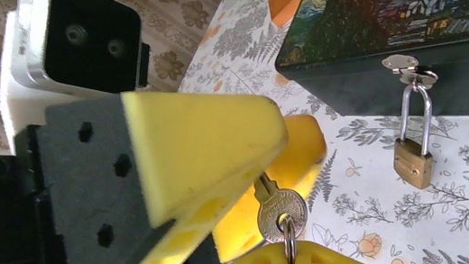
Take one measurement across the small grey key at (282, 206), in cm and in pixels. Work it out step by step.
Physical size: about 1.3 cm
Endpoints: (259, 208), (306, 204)
Size in pixels = sqrt((306 - 259)^2 + (208 - 204)^2) = 47 px
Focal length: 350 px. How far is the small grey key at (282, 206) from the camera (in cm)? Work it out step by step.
Distance from the camera = focal length * physical size / size in pixels = 350 * 1.3 / 47 = 9.7 cm
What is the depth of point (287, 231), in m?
0.090
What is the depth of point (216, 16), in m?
0.749
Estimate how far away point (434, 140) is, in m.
0.257
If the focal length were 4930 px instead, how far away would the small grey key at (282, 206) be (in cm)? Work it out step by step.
Distance from the camera = focal length * physical size / size in pixels = 4930 * 1.3 / 47 = 136.4 cm
